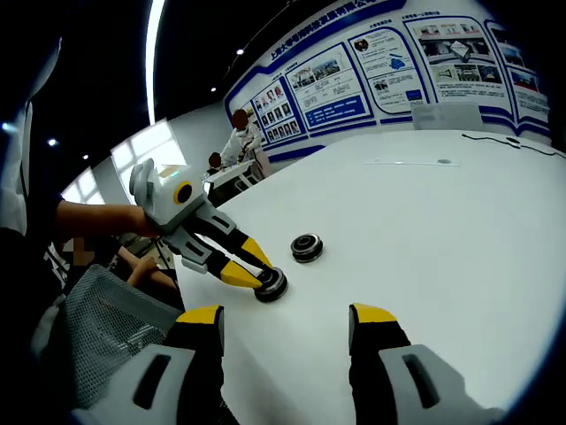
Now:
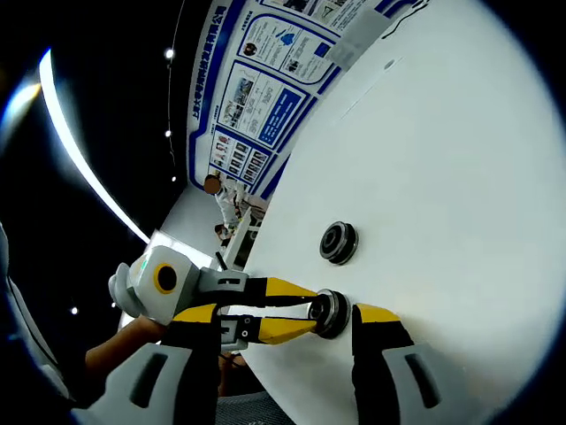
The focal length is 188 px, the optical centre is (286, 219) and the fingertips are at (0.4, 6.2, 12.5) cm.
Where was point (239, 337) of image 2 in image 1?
[206, 263]
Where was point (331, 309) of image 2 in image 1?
[276, 283]
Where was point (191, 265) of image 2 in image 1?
[202, 192]
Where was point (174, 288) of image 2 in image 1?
[183, 203]
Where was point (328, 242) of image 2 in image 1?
[301, 242]
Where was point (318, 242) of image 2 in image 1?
[294, 238]
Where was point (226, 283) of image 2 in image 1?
[218, 221]
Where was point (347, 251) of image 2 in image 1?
[309, 256]
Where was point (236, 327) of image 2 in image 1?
[209, 255]
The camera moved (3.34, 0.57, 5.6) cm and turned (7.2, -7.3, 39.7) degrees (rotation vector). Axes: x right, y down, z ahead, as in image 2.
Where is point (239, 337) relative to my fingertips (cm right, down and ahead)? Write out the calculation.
In image 1: (206, 263)
Lens distortion: too large to triangulate
Depth by eye ≈ 13.2 cm
Right of the camera ≈ -4.0 cm
Down from the camera ≈ 10.0 cm
Offset = (right, down, depth) − fingertips = (-4.0, 10.0, 13.2) − (0.4, 6.2, 12.5) = (-4.4, 3.8, 0.7) cm
Between the fingers? no
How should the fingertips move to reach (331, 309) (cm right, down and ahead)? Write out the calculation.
In image 1: (276, 283)
Lens distortion: too large to triangulate
Depth by eye ≈ 13.4 cm
Right of the camera ≈ 3.6 cm
Down from the camera ≈ 7.2 cm
Offset = (right, down, depth) − fingertips = (3.6, 7.2, 13.4) − (0.4, 6.2, 12.5) = (3.2, 1.0, 0.9) cm
Between the fingers? maybe
